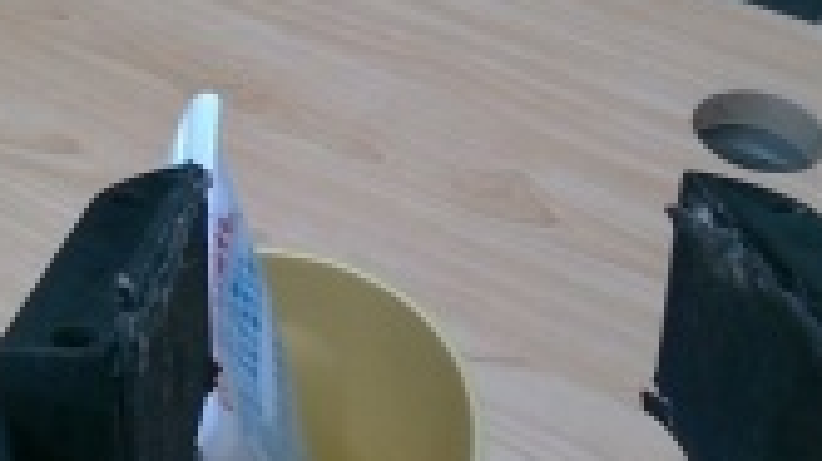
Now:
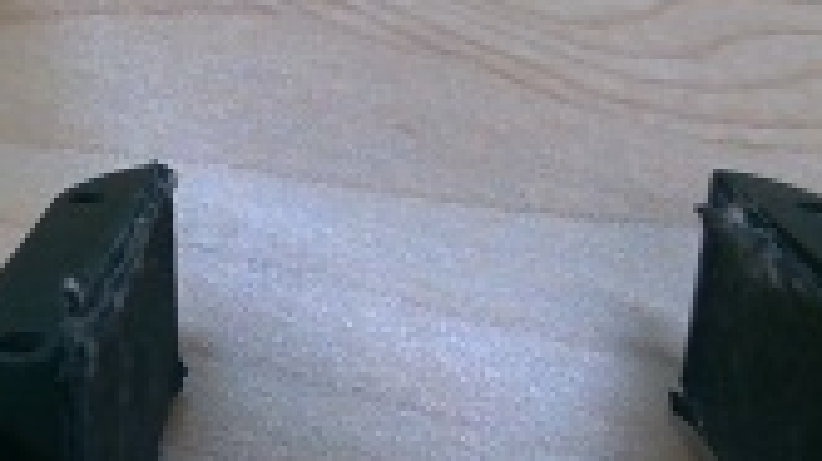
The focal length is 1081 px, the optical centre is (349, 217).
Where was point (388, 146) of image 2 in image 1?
out of view
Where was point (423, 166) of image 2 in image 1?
out of view
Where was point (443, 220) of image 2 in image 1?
out of view
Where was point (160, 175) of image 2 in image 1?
on the gripper
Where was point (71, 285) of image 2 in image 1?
on the gripper
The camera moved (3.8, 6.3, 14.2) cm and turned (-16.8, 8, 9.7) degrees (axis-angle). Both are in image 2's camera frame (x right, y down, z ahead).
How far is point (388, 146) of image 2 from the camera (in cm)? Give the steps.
Match in image 1: out of view, so can't triangulate
Estimated depth ≈ 12.2 cm
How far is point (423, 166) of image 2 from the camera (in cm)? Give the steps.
Match in image 1: out of view, so can't triangulate
Estimated depth ≈ 12.1 cm
